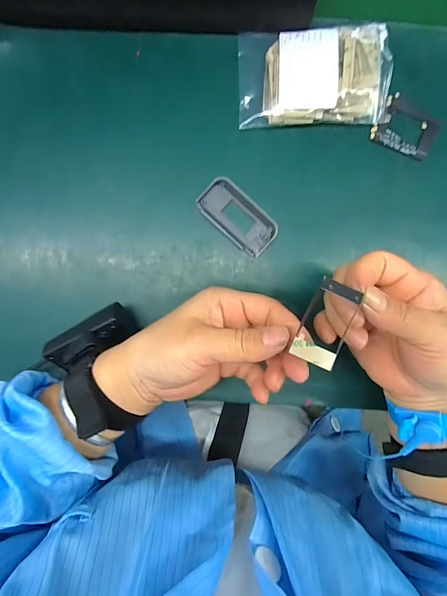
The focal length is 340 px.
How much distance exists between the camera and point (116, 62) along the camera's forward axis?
308 mm

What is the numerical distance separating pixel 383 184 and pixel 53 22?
0.329 metres

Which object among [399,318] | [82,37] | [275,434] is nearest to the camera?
[399,318]

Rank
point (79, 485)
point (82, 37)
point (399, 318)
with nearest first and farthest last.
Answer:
1. point (399, 318)
2. point (79, 485)
3. point (82, 37)

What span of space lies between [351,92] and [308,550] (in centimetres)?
35.3

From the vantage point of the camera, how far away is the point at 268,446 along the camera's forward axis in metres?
0.373

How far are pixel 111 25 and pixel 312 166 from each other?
8.64 inches

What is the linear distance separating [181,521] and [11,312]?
0.772 feet

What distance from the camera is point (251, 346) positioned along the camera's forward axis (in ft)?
0.696

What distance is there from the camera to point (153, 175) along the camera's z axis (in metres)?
0.314

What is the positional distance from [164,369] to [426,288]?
0.597ft

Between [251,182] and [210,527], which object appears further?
[251,182]

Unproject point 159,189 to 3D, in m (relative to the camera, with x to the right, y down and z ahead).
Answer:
(-0.060, -0.100, 0.314)

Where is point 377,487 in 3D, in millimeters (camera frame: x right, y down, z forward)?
(133, 164, 294)

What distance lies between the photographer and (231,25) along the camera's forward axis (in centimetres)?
30.0

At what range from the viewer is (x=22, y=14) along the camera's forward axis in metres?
0.293

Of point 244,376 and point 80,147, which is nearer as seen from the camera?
point 244,376

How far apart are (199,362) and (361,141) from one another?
0.254 meters

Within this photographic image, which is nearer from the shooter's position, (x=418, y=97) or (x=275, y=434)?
(x=418, y=97)

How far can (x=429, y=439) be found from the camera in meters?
0.241

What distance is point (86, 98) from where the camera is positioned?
0.309 metres

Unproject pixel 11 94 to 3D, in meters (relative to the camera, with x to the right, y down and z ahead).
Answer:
(-0.191, -0.184, 0.307)

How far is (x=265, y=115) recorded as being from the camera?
302 millimetres
